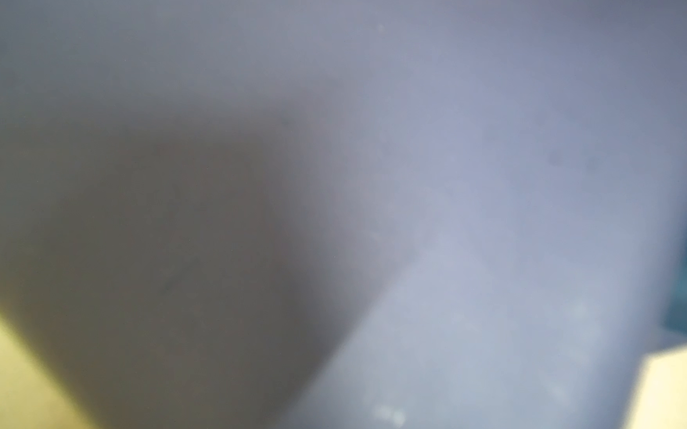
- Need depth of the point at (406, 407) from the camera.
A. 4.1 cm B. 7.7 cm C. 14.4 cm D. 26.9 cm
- B. 7.7 cm
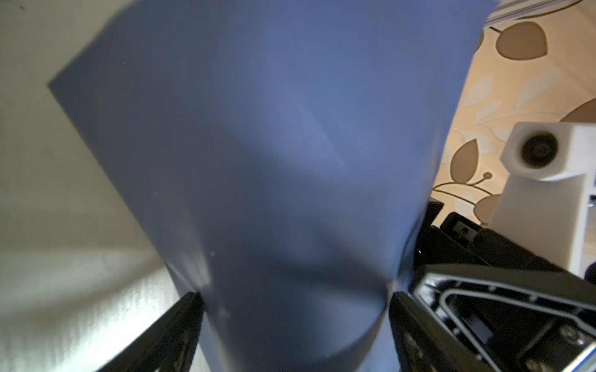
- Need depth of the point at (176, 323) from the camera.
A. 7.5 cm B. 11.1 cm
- A. 7.5 cm
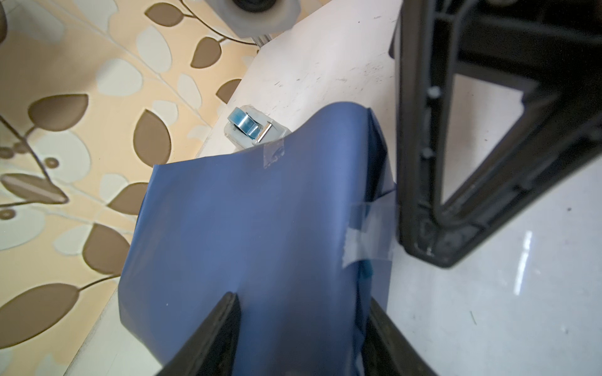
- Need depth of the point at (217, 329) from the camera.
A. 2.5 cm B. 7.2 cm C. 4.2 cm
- B. 7.2 cm
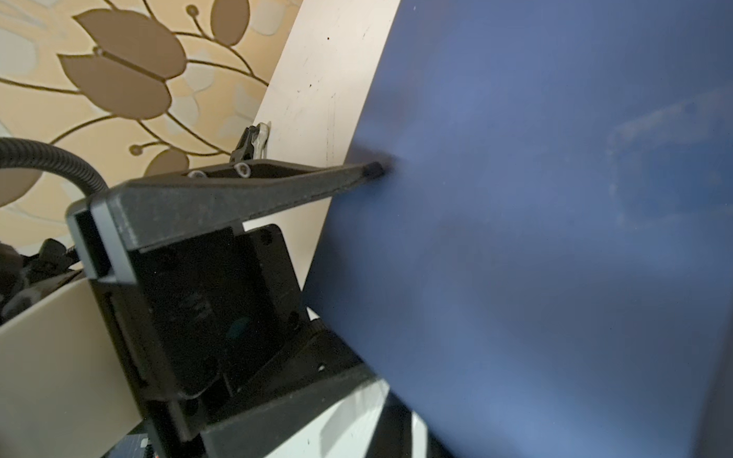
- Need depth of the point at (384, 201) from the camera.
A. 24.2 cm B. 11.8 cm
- B. 11.8 cm
